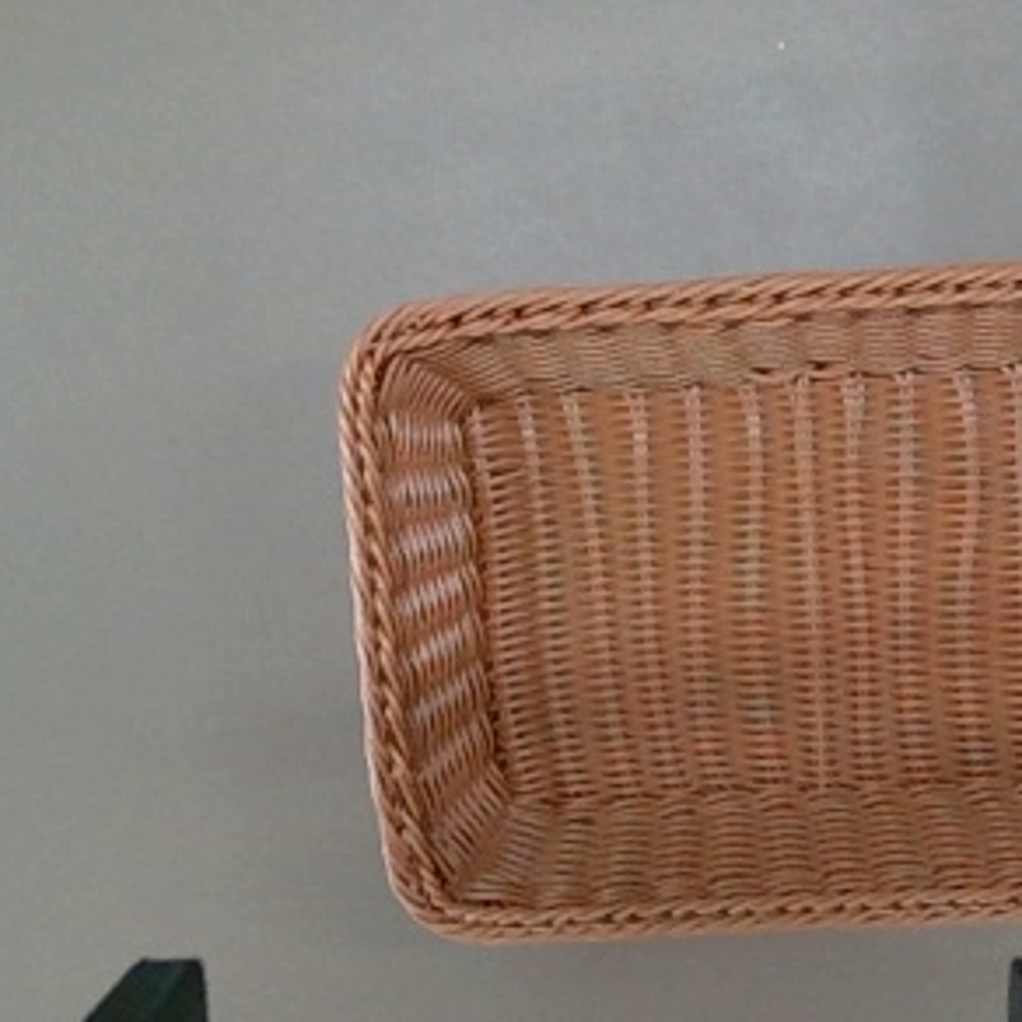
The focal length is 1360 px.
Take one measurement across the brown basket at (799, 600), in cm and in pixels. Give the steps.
Actual size ≈ 23.5 cm
Edges: (804, 277), (834, 920)
Size in pixels = √((834 − 804)² + (920 − 277)²) = 644 px
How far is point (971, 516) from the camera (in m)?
0.550
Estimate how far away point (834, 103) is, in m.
0.543
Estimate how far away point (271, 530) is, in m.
0.566
